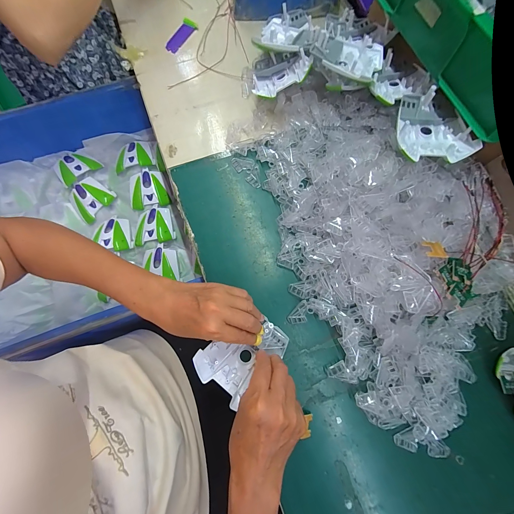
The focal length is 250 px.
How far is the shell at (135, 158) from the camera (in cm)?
62.6
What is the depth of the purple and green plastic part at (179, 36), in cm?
48.4
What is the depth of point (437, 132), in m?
0.327
